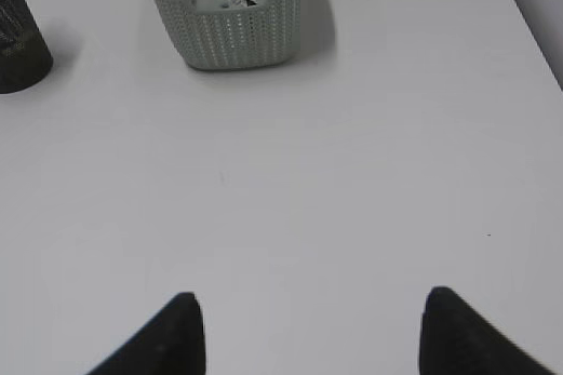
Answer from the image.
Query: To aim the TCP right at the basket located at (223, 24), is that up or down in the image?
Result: up
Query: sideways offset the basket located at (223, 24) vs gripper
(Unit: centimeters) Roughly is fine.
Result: left by 8 cm
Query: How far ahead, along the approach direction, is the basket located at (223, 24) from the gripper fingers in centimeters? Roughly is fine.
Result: 42 cm
